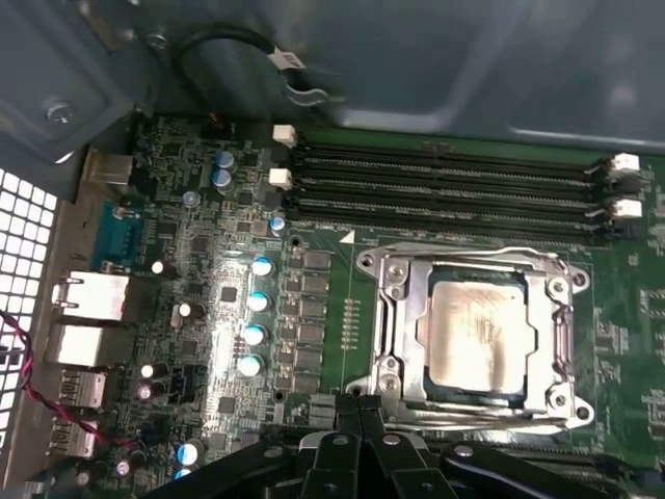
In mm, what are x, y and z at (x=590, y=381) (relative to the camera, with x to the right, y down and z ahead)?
(111, 54, 173)

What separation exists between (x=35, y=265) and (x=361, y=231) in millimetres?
124

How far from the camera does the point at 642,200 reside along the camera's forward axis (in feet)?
0.617

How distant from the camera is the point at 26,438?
0.460ft

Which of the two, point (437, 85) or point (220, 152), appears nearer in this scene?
point (437, 85)

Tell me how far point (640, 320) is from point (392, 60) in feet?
0.503

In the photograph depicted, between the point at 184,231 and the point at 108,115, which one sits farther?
the point at 184,231

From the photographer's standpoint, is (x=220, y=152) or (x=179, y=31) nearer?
(x=179, y=31)

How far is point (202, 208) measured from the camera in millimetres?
187

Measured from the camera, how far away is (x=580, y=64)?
0.141 metres

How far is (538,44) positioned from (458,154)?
0.061m

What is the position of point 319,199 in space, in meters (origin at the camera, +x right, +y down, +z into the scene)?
(-0.005, -0.025, 0.186)

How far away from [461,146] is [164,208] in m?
0.140

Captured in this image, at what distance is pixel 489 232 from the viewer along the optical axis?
183 millimetres

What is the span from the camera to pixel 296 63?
158 mm

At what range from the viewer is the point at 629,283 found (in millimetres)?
181

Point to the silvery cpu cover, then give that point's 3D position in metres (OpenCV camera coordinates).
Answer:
(397, 313), at (0.028, 0.025, 0.173)

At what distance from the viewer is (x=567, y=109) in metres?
0.168
